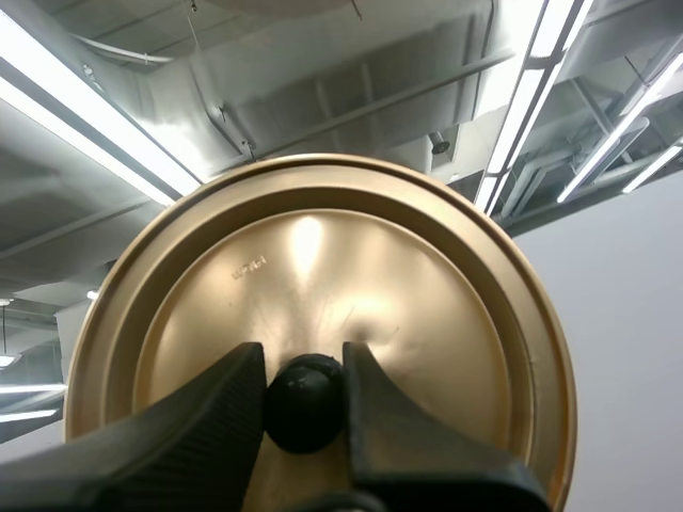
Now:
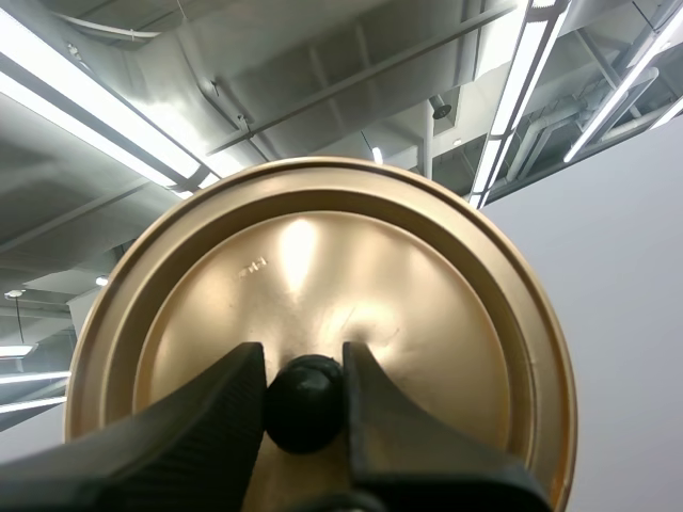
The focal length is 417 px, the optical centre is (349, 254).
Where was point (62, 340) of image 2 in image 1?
[46, 352]
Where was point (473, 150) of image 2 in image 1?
[469, 186]
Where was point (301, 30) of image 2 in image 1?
[309, 64]
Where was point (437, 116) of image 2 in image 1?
[435, 151]
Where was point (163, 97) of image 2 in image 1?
[171, 119]
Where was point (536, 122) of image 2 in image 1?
[531, 162]
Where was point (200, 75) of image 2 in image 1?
[208, 101]
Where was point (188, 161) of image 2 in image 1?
[189, 181]
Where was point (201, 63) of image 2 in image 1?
[210, 89]
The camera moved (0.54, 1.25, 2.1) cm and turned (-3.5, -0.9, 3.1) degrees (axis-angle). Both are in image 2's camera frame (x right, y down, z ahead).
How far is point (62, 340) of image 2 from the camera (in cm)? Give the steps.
Match in image 1: (46, 352)
Lens distortion: small
Corrected for the turn = (46, 352) rotated by (3.5, 0.9, -3.1) degrees = (65, 340)
Parallax in x = 65 - 62 = 3 px, too small to triangulate
Estimated depth ~ 411.2 cm
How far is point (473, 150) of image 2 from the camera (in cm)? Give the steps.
Match in image 1: (469, 186)
Lens distortion: small
Corrected for the turn = (469, 186) rotated by (3.5, 0.9, -3.1) degrees = (473, 152)
Parallax in y = 152 - 150 = 2 px, too small to triangulate
Estimated depth ~ 385.6 cm
